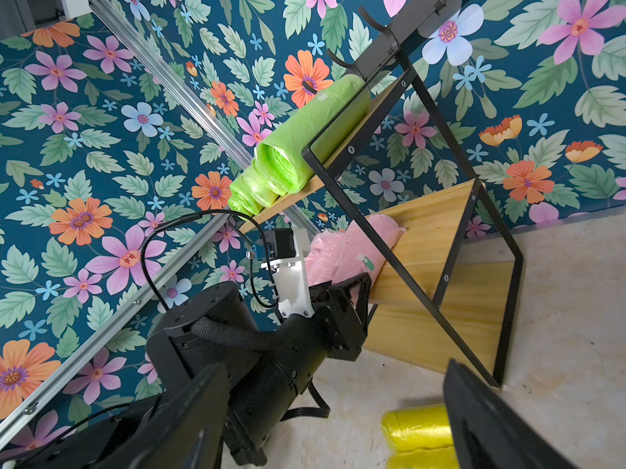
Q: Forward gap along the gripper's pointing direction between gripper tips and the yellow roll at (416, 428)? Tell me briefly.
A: Still 127 millimetres.
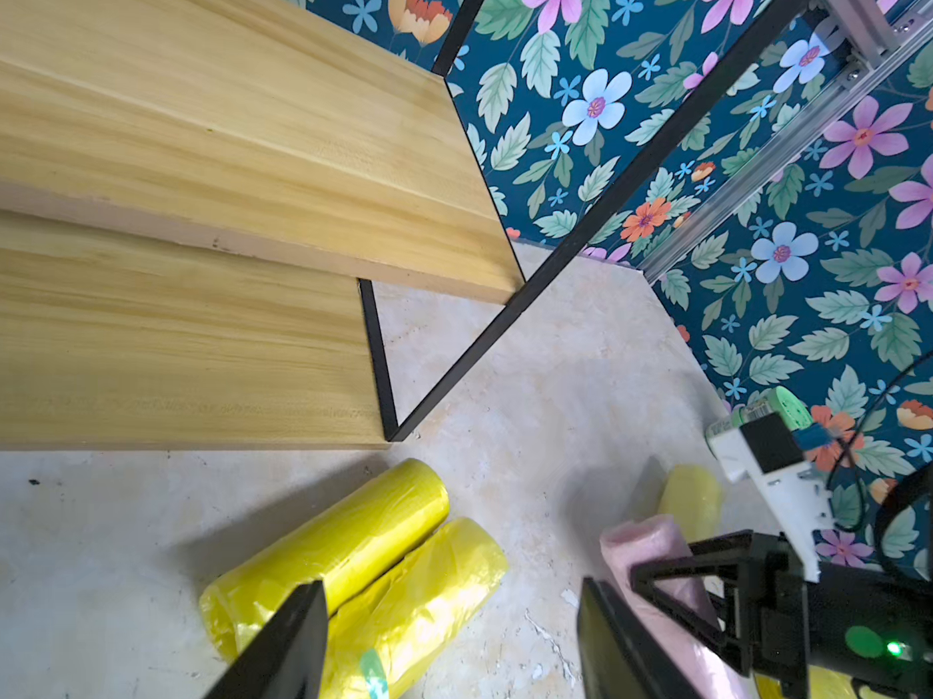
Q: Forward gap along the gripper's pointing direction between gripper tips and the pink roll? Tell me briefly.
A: Still 158 millimetres.
